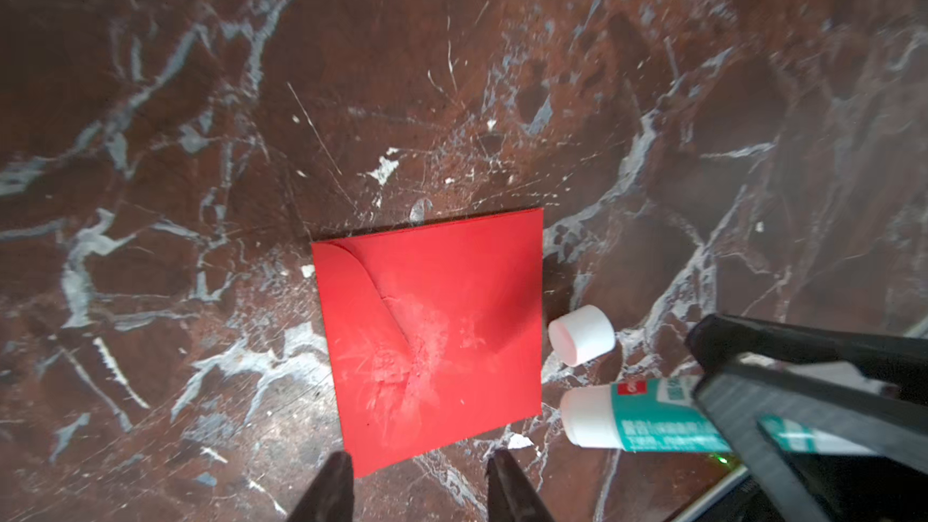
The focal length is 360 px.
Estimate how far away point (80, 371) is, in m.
0.134
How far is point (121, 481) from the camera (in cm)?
14.7
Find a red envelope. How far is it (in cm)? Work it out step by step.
Pixel: (438, 335)
Edge pixels: (426, 221), (459, 440)
Size in pixels = sqrt((459 - 426)**2 + (440 - 221)**2) = 221 px
Physical size ~ 11.0 cm
Distance from the camera = focal length * physical size / size in pixels = 360 * 11.0 / 221 = 17.9 cm
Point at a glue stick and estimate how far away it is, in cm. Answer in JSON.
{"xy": [626, 417], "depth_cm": 13.0}
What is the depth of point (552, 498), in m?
0.227
